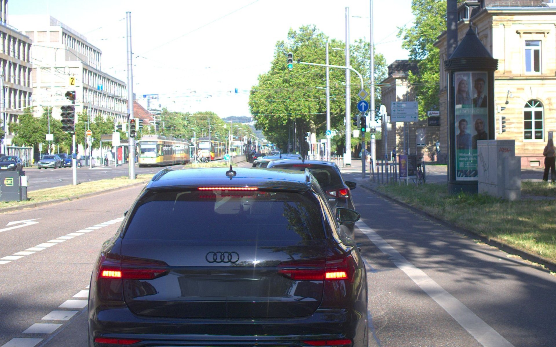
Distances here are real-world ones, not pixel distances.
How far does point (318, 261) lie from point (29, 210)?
2010 cm

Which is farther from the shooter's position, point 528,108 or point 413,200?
point 528,108

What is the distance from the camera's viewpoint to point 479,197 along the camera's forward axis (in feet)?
87.4

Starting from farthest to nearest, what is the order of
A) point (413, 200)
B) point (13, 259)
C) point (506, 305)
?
point (413, 200)
point (13, 259)
point (506, 305)

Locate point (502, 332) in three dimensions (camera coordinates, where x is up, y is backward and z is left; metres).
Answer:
(-1.42, -8.72, -1.99)

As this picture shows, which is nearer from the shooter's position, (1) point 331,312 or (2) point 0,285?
(1) point 331,312

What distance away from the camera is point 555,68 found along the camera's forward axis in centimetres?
6446

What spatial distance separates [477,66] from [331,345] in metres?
25.9

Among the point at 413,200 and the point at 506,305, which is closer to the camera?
the point at 506,305

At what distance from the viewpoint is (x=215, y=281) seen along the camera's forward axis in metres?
5.91

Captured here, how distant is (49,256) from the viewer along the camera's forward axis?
14.8 m

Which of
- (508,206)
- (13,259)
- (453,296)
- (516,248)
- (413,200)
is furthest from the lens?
(413,200)

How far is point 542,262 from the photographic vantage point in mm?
14264

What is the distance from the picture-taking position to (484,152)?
30884 millimetres

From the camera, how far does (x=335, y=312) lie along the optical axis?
5908 millimetres

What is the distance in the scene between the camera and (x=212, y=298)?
5.89m

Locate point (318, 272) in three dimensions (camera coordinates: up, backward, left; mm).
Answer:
(-615, -5982, -254)

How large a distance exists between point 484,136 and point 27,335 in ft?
79.0

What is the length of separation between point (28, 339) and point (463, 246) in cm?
1025

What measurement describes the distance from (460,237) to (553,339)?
35.5ft

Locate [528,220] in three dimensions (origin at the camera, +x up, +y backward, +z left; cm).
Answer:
(-103, -2043, -519)

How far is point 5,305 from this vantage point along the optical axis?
389 inches

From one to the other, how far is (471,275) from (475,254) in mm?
3013
